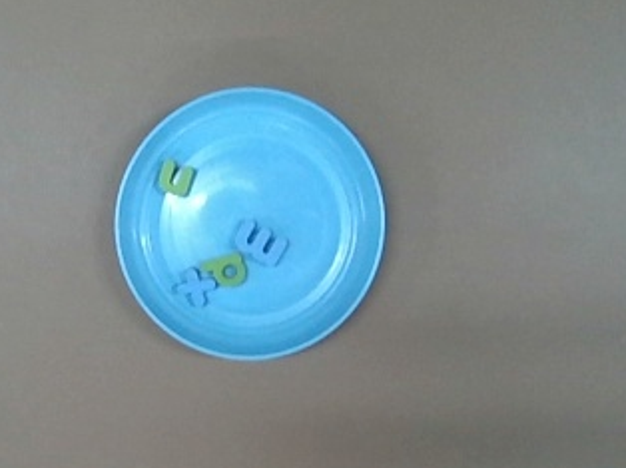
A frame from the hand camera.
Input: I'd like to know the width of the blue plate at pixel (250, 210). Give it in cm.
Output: Approximately 19.8 centimeters.
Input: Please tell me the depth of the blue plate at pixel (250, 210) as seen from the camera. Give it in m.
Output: Maybe 0.589 meters.
